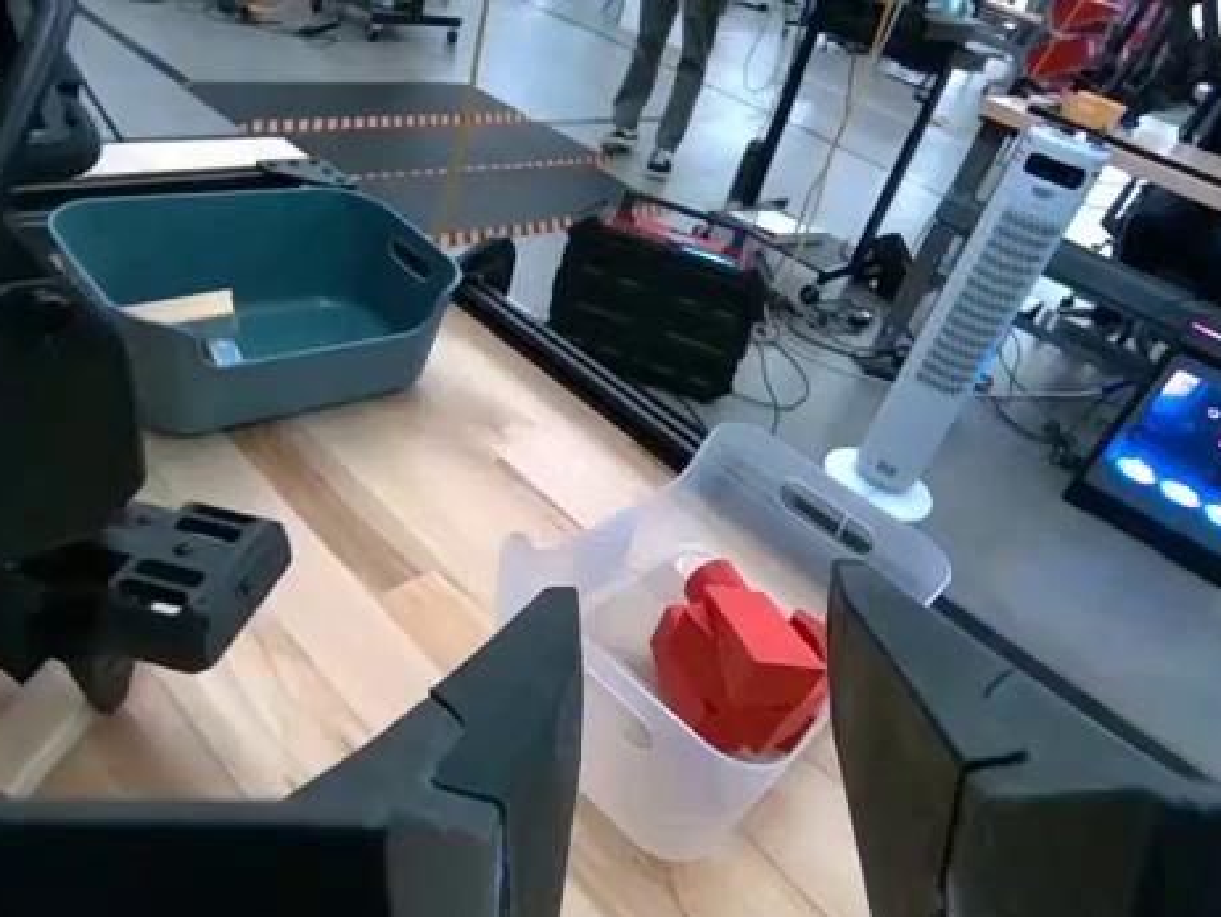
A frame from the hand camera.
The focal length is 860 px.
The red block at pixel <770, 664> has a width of 33 mm.
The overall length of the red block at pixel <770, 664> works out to 57 mm.
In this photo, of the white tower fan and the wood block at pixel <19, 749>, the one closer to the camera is the wood block.
